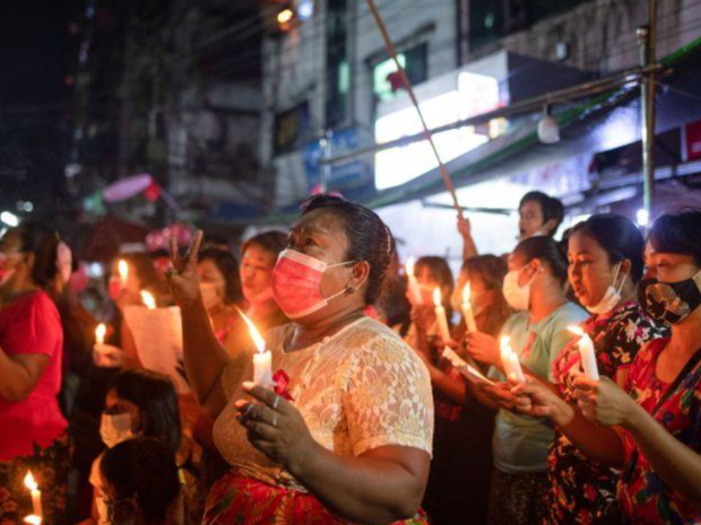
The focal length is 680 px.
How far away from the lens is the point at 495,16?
13.3 meters

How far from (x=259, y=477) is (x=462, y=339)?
282 centimetres

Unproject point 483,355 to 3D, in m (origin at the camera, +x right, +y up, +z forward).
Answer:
(0.73, -0.51, 3.74)

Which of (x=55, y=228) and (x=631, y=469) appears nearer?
(x=631, y=469)

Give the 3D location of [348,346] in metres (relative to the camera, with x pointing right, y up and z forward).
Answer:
(-0.01, -0.28, 2.30)

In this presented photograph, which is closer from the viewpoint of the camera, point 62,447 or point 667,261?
point 667,261

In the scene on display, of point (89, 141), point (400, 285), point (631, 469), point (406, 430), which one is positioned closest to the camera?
point (406, 430)

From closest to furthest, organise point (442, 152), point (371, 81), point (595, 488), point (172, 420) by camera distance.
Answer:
point (595, 488)
point (172, 420)
point (442, 152)
point (371, 81)

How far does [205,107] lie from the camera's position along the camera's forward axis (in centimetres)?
2724

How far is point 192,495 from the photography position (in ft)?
14.3

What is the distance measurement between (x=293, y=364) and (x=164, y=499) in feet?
5.36

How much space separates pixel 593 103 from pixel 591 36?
569 cm

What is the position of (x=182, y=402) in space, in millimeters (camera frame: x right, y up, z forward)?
(-1132, -945, 4590)

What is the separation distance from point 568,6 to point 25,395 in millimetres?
10756

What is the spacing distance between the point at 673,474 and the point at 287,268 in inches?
57.3

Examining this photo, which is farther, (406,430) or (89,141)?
(89,141)

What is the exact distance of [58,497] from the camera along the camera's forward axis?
437 cm

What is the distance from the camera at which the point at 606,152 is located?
31.7 feet

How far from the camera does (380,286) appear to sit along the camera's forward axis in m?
2.65

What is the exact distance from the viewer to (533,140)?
6.95m

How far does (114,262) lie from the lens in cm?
752

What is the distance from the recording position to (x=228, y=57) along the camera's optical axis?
1096 inches

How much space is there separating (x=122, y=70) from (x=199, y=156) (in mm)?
8927
